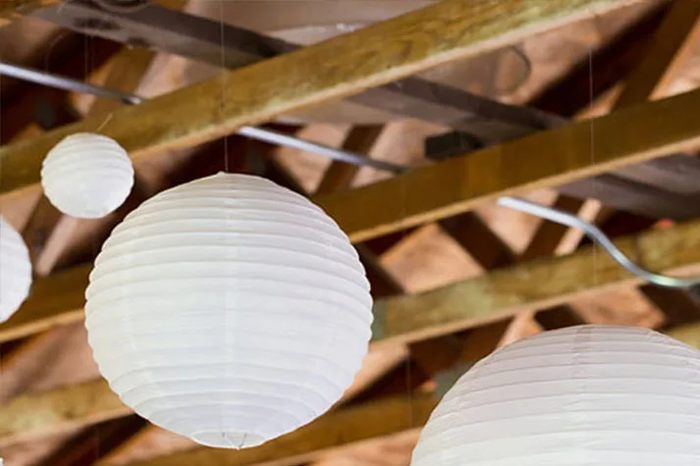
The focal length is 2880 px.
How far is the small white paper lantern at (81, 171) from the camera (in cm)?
641.0
